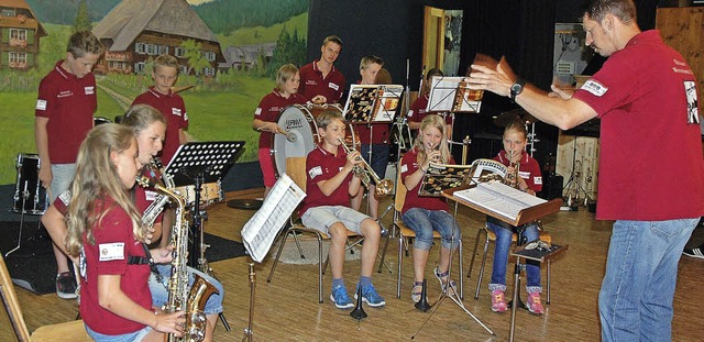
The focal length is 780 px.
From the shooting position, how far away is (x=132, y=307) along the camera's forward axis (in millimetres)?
2891

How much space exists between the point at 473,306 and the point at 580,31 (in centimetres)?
699

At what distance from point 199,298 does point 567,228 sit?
17.9ft

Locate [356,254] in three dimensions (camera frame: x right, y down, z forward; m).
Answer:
(0.04, 0.71, 6.58)

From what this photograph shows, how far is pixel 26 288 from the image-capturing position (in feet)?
17.4

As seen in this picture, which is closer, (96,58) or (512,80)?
(512,80)

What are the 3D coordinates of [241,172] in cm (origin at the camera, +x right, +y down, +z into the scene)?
(-130, 1, 913)

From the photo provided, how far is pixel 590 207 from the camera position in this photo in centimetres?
915

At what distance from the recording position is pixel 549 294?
5516 millimetres

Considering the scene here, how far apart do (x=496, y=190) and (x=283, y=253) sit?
8.82ft

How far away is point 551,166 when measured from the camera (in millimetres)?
9617

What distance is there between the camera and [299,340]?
459cm

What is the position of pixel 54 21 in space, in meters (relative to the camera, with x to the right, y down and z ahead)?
(-2.71, -1.36, 7.10)

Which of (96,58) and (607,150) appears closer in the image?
(607,150)

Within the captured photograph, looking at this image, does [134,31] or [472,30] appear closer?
[134,31]

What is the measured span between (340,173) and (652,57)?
2.48 metres

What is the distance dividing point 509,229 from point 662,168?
2138mm

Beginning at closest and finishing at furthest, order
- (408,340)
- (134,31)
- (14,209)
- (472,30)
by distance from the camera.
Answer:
(408,340), (14,209), (134,31), (472,30)

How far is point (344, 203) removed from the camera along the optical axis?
18.3 feet

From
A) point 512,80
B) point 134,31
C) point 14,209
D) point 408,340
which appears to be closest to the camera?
point 512,80

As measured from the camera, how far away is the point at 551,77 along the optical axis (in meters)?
10.9

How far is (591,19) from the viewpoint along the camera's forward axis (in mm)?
3293

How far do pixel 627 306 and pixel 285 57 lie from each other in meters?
6.77
